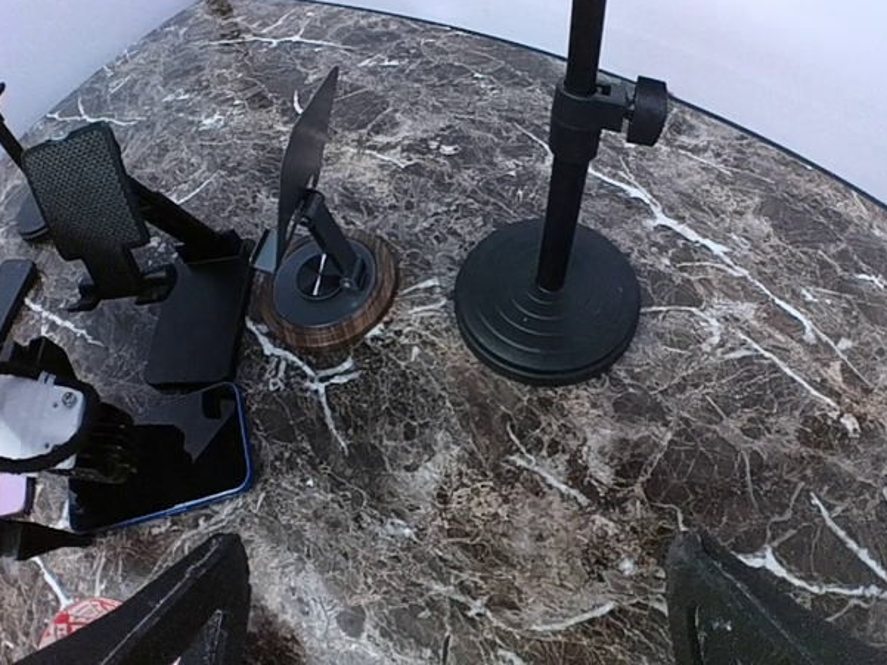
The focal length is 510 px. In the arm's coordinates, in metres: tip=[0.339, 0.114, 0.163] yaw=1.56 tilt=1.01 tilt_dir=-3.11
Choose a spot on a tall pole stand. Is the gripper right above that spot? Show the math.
Tall pole stand: at (546, 300)
Going straight down, the gripper lands at: (480, 585)
Gap right in the image ≈ 0.041 m
Gap up in the image ≈ 0.150 m
Image right, in the arm's axes = (cos(yaw), sin(yaw)) = (cos(1.56), sin(1.56)) = (0.011, 1.000)
Image up, in the arm's axes = (-sin(yaw), cos(yaw)) = (-1.000, 0.011)
Move = gap right × image right + gap up × image up = 0.041 × (0.011, 1.000) + 0.150 × (-1.000, 0.011) = (-0.150, 0.043) m
Goal = tip + move = (0.339, 0.114) + (-0.150, 0.043) = (0.189, 0.157) m
Length of the move = √((-0.150)² + 0.043²) = 0.156 m
Lined up (within 0.02 m)? 0.156 ≥ 0.02, so no
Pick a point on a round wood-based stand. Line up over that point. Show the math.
Round wood-based stand: at (322, 285)
Going straight down, the gripper lands at: (480, 585)
Gap right in the image ≈ -0.093 m
Gap up in the image ≈ 0.174 m
Image right, in the arm's axes = (cos(yaw), sin(yaw)) = (cos(1.56), sin(1.56)) = (0.011, 1.000)
Image up, in the arm's axes = (-sin(yaw), cos(yaw)) = (-1.000, 0.011)
Move = gap right × image right + gap up × image up = -0.093 × (0.011, 1.000) + 0.174 × (-1.000, 0.011) = (-0.175, -0.091) m
Goal = tip + move = (0.339, 0.114) + (-0.175, -0.091) = (0.164, 0.023) m
Length of the move = √((-0.175)² + (-0.091)²) = 0.197 m
Lined up to begin with (within 0.02 m)? 0.197 ≥ 0.02, so no
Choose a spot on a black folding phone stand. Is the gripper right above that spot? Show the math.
Black folding phone stand: at (152, 274)
Going straight down, the gripper lands at: (480, 585)
Gap right in the image ≈ -0.163 m
Gap up in the image ≈ 0.135 m
Image right, in the arm's axes = (cos(yaw), sin(yaw)) = (cos(1.56), sin(1.56)) = (0.011, 1.000)
Image up, in the arm's axes = (-sin(yaw), cos(yaw)) = (-1.000, 0.011)
Move = gap right × image right + gap up × image up = -0.163 × (0.011, 1.000) + 0.135 × (-1.000, 0.011) = (-0.137, -0.162) m
Goal = tip + move = (0.339, 0.114) + (-0.137, -0.162) = (0.202, -0.048) m
Length of the move = √((-0.137)² + (-0.162)²) = 0.212 m
Lined up (within 0.02 m)? 0.212 ≥ 0.02, so no
